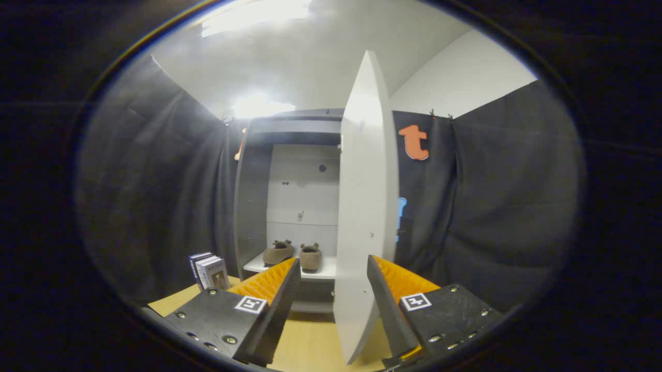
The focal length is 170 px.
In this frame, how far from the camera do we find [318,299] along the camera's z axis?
23.34 inches

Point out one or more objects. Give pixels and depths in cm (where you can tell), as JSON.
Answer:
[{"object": "grey shoe cabinet", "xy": [252, 196], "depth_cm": 60.1}, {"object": "white door", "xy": [364, 196]}]

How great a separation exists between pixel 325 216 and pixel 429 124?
916mm

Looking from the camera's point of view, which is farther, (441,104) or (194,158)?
(441,104)

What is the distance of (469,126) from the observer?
690 millimetres

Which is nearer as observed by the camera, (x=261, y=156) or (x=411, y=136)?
(x=261, y=156)

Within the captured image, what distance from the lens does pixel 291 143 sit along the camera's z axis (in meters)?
0.803

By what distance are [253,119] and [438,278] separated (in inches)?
53.54

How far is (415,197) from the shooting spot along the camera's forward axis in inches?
34.98

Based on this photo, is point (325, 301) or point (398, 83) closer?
point (325, 301)

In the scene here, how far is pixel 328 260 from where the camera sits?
0.664m

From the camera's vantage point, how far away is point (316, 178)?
2.694 ft

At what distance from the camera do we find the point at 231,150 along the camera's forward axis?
953mm

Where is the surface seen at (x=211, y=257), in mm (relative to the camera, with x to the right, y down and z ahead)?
(-590, 354, 588)

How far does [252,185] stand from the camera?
0.591m

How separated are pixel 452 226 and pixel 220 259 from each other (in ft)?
4.099

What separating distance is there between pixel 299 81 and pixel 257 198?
1672 mm

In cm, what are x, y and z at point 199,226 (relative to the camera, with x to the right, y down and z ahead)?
(-83.4, 23.3, 76.8)
